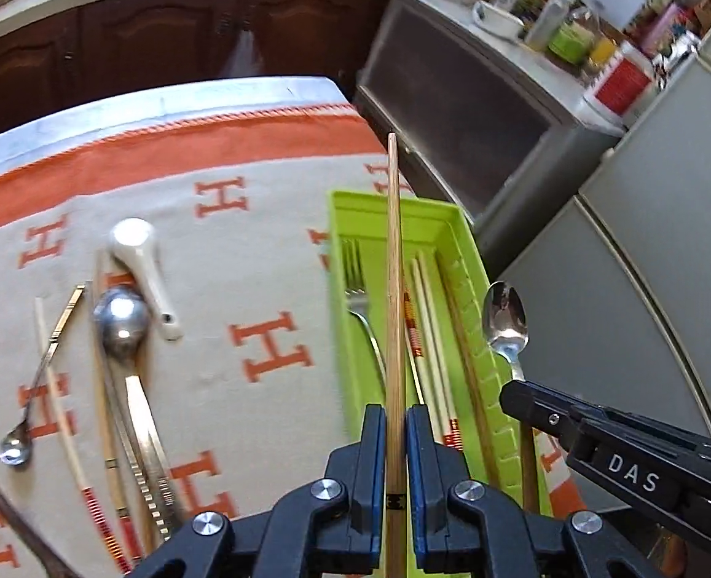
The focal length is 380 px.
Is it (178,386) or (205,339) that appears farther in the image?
(205,339)

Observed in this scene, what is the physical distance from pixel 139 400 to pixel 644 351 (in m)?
0.642

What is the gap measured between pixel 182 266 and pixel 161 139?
0.569ft

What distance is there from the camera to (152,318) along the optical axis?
0.241 metres

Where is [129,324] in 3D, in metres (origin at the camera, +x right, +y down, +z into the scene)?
(-0.154, 0.020, 0.223)

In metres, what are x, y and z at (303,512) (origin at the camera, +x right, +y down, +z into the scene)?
(-0.012, 0.046, 0.069)

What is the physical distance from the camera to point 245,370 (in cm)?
24.0

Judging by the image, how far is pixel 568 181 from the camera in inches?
23.02

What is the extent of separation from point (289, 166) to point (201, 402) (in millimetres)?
239

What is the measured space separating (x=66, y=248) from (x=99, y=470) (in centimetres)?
18.2

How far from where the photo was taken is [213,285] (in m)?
0.268

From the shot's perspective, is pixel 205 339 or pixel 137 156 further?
pixel 137 156

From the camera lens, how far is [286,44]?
79.3 cm

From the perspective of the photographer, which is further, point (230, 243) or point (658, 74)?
point (658, 74)

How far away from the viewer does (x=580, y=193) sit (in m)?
0.521

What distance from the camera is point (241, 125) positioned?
0.378 meters

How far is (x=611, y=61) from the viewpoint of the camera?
18.14 inches

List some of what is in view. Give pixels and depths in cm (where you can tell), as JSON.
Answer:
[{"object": "fork", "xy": [356, 298]}, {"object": "green tray", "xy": [466, 248], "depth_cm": 30.0}, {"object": "white soup spoon", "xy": [142, 268], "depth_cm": 24.4}, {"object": "long bamboo chopstick", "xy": [393, 298]}, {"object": "blanket", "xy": [267, 248], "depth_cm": 29.7}]
